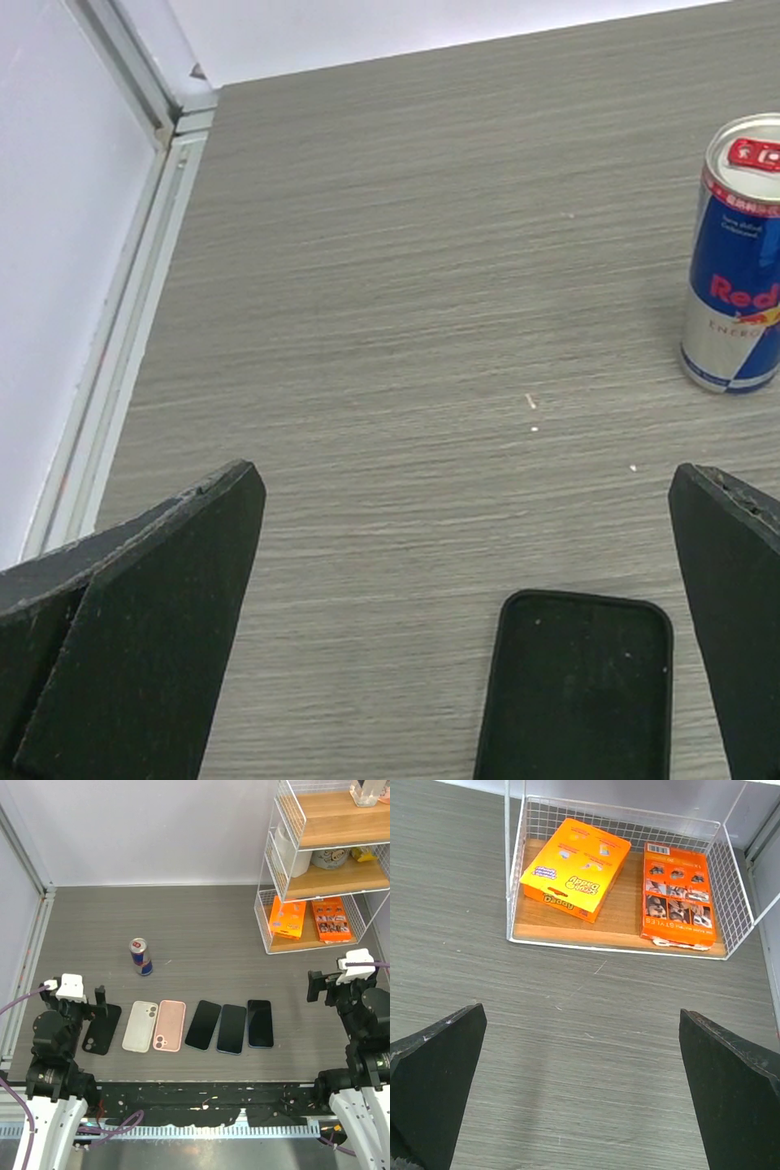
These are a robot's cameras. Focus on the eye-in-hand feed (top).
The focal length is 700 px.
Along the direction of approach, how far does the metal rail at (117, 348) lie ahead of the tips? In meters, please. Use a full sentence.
Only counting the approach direction, the metal rail at (117, 348) is forward of the fingertip plane by 0.244 m.
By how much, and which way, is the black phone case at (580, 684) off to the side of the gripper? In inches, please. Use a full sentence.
With respect to the gripper tips, the lateral displacement of the black phone case at (580, 684) is 1.6 in to the right.
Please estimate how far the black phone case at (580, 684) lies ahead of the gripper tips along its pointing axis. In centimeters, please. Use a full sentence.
For the fingertips to be even with the black phone case at (580, 684), the arm must advance 1.4 cm.
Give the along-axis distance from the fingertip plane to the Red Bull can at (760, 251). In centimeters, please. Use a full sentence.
Along the tool axis, the Red Bull can at (760, 251) sits beyond the tool tip by 14.1 cm.
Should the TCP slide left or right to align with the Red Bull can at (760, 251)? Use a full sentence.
To bring the tool in line with the Red Bull can at (760, 251), nudge it right.
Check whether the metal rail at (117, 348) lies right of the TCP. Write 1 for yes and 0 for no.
0
